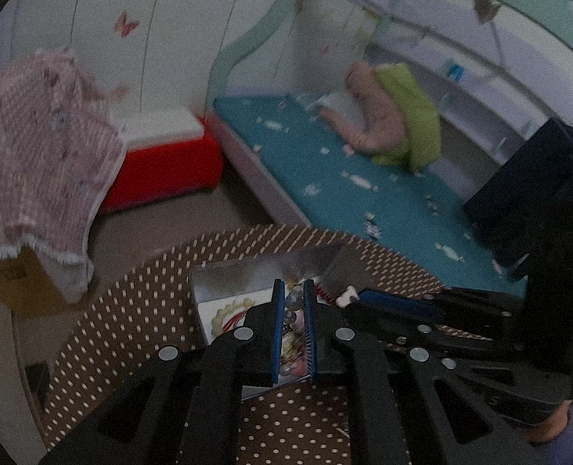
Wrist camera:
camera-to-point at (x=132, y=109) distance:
94.3 cm
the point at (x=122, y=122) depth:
89.9 cm
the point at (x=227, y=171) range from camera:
145.9 cm
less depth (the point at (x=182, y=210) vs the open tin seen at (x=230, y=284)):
The open tin seen at (x=230, y=284)
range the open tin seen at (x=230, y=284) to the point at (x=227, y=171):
137.3 cm
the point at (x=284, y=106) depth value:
131.8 cm
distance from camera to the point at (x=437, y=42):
101.0 cm
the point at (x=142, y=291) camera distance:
19.7 cm
